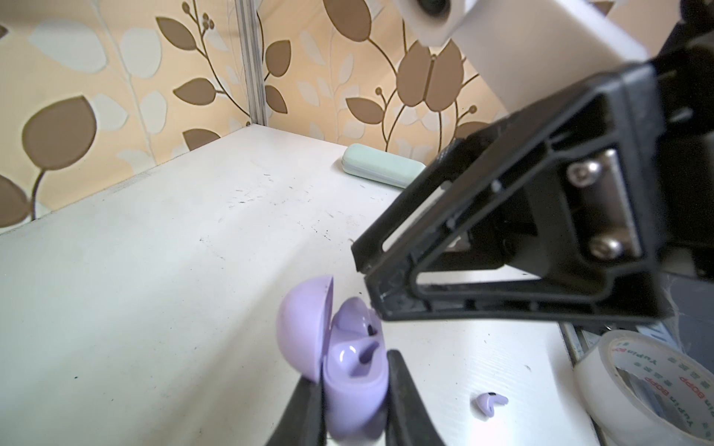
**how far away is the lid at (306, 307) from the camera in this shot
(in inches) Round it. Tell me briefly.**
Seen from the camera, the lid at (306, 307) lies at a depth of 3 in.

